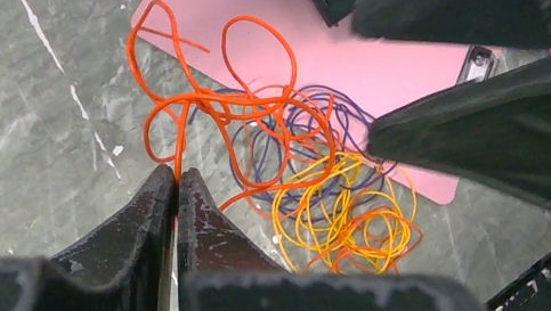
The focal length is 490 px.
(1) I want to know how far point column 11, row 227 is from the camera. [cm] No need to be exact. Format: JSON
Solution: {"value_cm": 34}
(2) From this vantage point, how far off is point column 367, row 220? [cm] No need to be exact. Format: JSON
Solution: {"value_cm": 42}
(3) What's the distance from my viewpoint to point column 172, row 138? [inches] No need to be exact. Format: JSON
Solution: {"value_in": 15}
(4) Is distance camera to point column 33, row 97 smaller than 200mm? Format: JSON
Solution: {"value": false}
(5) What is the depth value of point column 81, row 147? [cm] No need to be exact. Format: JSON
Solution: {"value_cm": 36}
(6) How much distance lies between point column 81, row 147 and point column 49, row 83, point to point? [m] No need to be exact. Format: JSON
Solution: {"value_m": 0.06}
